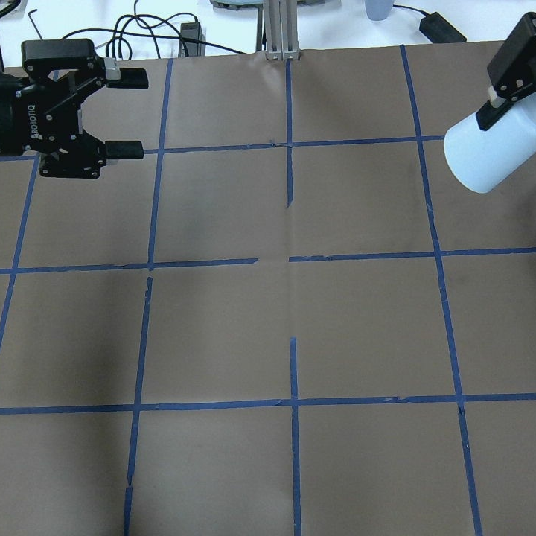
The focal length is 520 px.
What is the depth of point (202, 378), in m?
0.805
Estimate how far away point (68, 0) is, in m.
1.296
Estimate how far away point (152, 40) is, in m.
1.180
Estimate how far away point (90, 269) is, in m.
0.899
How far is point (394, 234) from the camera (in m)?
0.895
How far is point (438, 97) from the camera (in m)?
1.005
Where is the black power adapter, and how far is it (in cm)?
(434, 26), 115.6 cm
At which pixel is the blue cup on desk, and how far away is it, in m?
(376, 10), 1.177 m
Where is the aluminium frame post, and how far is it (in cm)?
(281, 16), 97.1 cm
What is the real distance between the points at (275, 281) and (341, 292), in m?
0.111
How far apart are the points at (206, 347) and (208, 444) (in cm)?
14.8
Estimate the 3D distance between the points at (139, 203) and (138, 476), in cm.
46.5
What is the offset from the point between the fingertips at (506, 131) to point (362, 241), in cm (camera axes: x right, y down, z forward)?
-8.0, 8.8, 38.3
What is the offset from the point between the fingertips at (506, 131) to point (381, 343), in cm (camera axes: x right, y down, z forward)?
-6.2, 25.1, 30.8
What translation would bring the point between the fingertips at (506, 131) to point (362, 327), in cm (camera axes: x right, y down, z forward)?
-9.0, 22.8, 32.1
